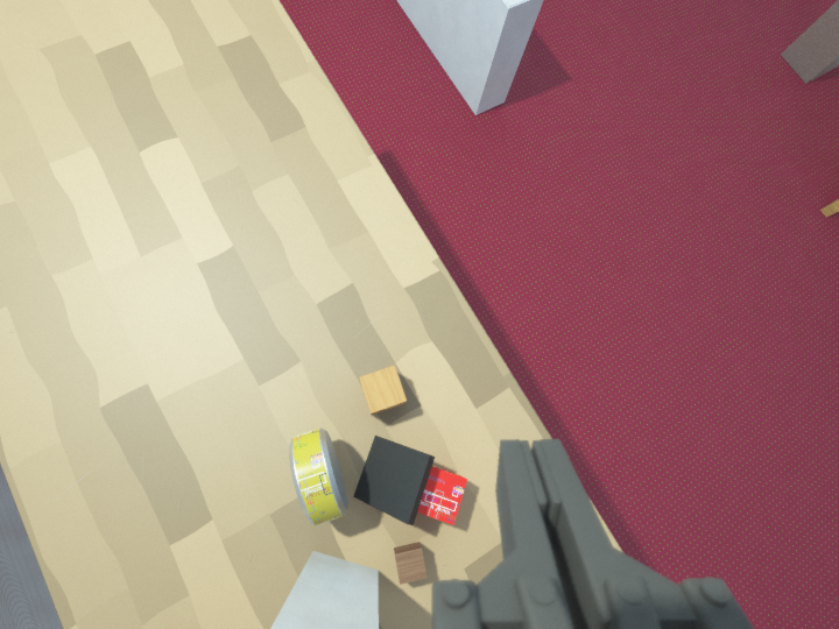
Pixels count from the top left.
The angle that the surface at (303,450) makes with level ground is 40°.
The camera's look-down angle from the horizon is 74°.
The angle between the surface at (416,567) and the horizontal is 0°.
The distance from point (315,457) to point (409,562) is 14.5 centimetres.
